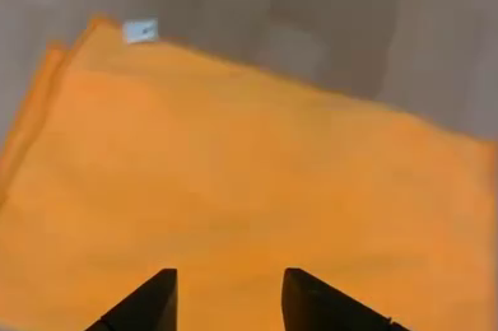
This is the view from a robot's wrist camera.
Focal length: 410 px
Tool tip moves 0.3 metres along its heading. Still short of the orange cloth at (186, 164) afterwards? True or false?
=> False.
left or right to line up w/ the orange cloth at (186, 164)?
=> left
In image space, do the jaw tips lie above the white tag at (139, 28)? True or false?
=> False.
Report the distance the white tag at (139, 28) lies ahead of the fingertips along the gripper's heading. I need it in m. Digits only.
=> 0.217
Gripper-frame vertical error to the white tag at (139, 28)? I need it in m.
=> up 0.084
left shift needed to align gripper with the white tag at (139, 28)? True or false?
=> True.
